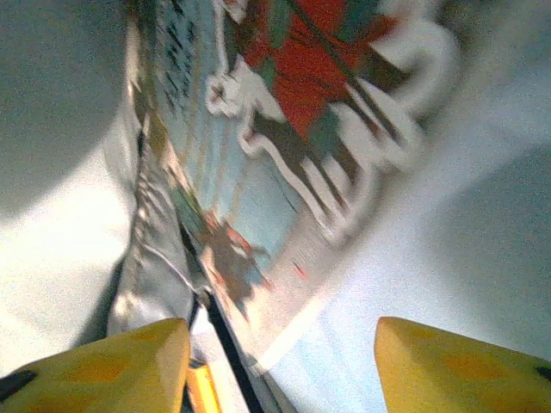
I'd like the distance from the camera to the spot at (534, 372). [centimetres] 6.1 centimetres
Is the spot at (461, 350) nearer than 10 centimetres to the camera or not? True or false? true
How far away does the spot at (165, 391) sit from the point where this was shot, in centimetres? 7.6 centimetres
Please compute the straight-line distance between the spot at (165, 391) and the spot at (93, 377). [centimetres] 1.6 centimetres
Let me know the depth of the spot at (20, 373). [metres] 0.063 metres
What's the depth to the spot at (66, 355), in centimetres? 6.9 centimetres
